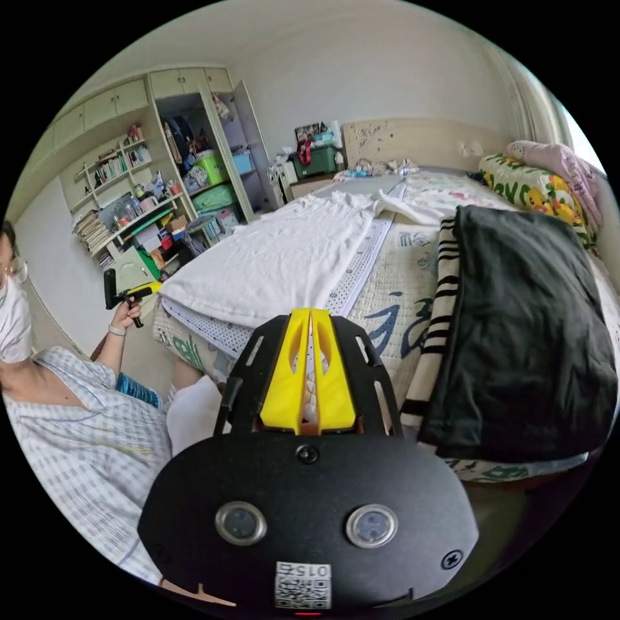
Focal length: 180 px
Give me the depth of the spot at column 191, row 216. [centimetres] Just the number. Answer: 194.5
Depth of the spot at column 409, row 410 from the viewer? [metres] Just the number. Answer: 0.159
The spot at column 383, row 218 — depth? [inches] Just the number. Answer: 19.5
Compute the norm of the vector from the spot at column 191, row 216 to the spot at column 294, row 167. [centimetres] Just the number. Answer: 154.5
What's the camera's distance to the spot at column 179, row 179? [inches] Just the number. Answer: 62.8
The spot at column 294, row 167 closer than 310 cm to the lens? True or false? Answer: True
